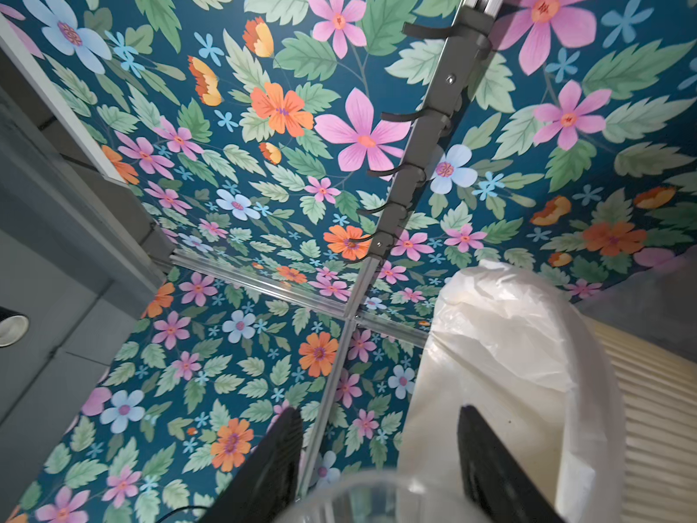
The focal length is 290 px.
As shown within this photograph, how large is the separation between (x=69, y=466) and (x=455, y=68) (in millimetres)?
1047

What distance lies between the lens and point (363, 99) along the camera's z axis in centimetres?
33.8

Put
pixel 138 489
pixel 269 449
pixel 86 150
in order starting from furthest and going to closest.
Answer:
pixel 138 489, pixel 86 150, pixel 269 449

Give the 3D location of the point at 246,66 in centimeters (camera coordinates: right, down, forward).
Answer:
(-11.9, -21.6, 35.3)

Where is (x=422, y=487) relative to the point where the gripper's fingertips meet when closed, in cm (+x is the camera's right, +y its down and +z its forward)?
(0.6, -0.8, -3.9)

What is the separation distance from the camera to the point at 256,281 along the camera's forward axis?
0.912 metres

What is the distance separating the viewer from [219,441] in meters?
0.758

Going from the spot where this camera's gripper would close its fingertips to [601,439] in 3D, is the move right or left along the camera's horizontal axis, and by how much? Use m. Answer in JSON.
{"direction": "right", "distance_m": 0.109}

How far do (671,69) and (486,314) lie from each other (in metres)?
0.265

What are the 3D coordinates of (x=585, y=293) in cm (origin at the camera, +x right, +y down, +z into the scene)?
(43.6, 5.5, 50.4)

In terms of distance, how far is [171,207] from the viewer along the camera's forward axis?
71.1cm

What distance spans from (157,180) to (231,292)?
0.374 meters

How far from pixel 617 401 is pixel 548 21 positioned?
0.934 feet

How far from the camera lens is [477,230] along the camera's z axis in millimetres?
471

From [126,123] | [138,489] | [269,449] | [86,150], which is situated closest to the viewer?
[269,449]

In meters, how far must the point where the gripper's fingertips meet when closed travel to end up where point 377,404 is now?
0.831

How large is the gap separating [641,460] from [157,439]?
906mm

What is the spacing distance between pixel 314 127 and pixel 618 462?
1.332 ft

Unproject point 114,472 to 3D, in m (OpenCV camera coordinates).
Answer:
(-0.523, 0.442, 0.716)

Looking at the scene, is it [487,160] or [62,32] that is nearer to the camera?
[487,160]

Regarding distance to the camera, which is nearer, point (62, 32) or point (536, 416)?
point (536, 416)

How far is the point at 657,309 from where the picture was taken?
0.378 metres

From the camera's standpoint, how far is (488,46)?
0.229 meters

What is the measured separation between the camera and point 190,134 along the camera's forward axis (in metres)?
0.486

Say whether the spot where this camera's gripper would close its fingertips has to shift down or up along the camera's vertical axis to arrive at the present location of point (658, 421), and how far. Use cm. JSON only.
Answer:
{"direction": "down", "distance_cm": 3.0}

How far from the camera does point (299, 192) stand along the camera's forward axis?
51.6 cm

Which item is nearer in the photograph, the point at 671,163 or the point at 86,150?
the point at 671,163
